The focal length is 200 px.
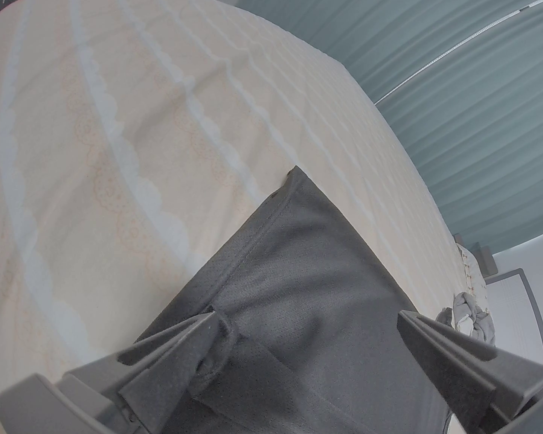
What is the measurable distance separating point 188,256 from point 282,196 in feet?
0.31

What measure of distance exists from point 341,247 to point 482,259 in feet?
6.48

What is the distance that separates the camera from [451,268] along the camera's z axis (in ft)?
1.92

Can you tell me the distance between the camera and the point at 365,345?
0.505 ft

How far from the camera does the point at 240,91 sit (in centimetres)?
20.7

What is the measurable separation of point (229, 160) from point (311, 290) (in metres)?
0.12

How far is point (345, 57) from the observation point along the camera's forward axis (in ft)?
3.80

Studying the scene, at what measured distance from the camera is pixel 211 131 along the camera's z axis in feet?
0.52

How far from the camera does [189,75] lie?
17.0cm

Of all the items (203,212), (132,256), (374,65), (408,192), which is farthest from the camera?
(374,65)

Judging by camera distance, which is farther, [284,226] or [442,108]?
[442,108]

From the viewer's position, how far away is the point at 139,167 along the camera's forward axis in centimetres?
11.5

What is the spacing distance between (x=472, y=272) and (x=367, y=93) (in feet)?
4.87

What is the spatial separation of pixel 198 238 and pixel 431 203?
1.15 metres

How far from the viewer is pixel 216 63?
8.05 inches

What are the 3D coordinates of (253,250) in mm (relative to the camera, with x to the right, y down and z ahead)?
(-13, 23, 137)

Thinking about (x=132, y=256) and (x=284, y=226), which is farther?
(x=284, y=226)

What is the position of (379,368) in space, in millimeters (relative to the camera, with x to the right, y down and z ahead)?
(107, 161, 150)

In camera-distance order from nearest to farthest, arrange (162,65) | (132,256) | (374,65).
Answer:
(132,256) → (162,65) → (374,65)

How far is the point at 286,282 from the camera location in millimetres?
139

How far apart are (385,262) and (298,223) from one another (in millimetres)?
169

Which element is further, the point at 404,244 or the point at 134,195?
the point at 404,244

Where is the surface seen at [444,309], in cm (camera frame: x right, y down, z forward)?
(42.4, 23.6, 33.7)
